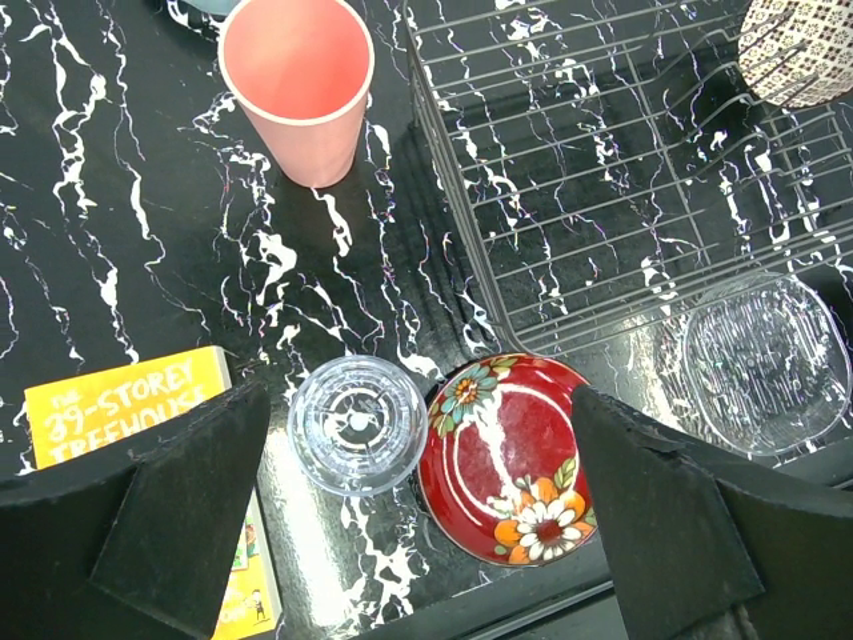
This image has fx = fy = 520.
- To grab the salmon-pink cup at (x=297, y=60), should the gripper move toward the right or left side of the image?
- Left.
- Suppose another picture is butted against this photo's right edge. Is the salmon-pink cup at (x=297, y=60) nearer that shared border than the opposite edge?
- No.
